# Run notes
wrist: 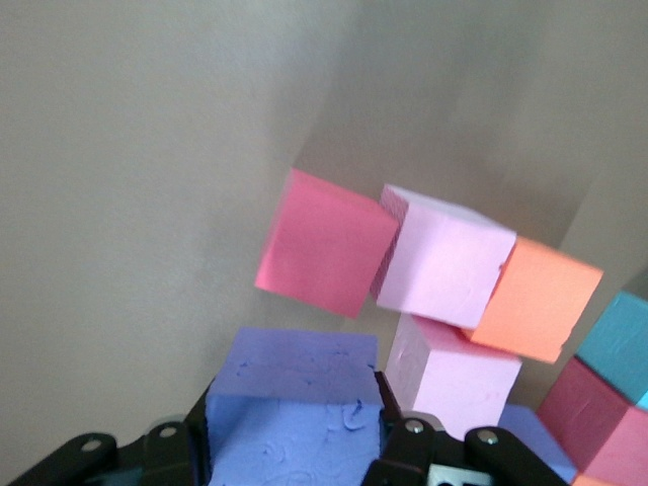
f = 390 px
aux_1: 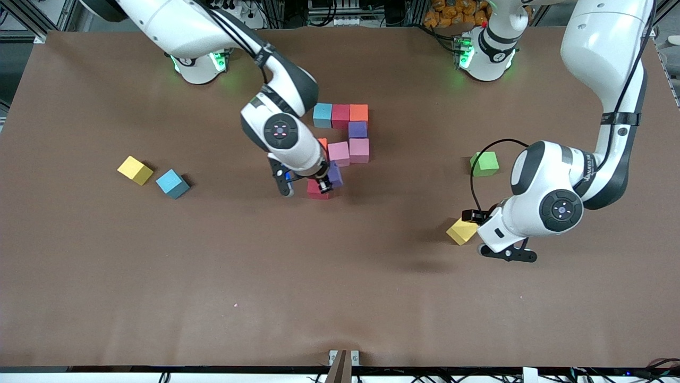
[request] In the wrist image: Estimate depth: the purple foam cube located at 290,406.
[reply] 11.9 cm
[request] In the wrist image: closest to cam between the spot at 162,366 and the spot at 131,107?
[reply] the spot at 131,107
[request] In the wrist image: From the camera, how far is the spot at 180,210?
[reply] 24.9 cm
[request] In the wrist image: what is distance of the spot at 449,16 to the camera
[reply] 22.6 cm
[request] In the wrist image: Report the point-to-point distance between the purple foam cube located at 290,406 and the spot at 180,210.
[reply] 16.9 cm
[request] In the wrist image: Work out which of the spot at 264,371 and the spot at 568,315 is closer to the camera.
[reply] the spot at 264,371
